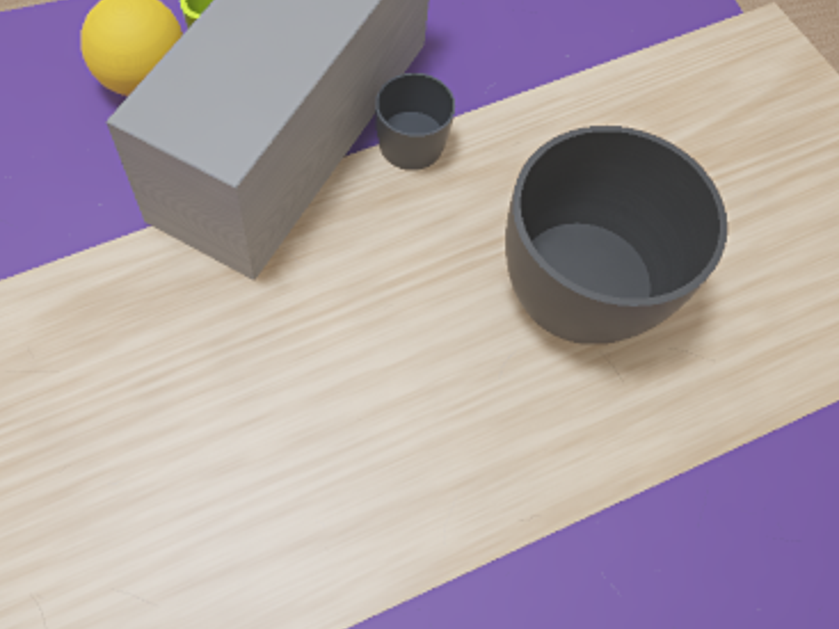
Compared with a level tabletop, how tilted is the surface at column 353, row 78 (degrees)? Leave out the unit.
90

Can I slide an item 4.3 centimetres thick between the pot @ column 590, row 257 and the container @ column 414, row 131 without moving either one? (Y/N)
Y

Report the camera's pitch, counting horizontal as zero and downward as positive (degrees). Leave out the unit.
64

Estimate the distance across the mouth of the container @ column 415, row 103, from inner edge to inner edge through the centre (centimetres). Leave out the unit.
4.6

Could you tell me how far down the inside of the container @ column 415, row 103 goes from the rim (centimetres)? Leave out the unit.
3.4

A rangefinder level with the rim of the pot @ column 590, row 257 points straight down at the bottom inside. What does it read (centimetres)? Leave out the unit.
7.7

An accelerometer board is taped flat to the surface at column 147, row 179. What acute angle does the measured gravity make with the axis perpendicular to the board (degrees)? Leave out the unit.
90

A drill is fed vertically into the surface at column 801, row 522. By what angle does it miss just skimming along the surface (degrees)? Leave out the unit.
90

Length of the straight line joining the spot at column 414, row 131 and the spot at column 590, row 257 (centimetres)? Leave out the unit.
14.0

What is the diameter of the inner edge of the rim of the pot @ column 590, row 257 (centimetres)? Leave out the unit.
10.4

